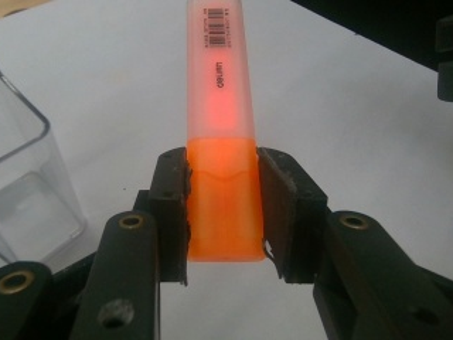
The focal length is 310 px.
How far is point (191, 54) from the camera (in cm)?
10.7
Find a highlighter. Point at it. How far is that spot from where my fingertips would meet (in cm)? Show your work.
Where the fingertips would meet: pixel (218, 175), depth ≈ 11.2 cm
Highlighter: pixel (222, 200), depth ≈ 8.5 cm
Ahead = object depth - fingertip depth = 8.5 - 11.2 = -2.7 cm
Right of the fingertips ≈ -0.1 cm
Down from the fingertips ≈ 0.6 cm
Distance = √(ahead² + right² + down²) = √((-2.7)² + (-0.1)² + 0.6²) = 2.8 cm
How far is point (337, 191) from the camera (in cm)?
21.6
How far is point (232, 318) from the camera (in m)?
0.162
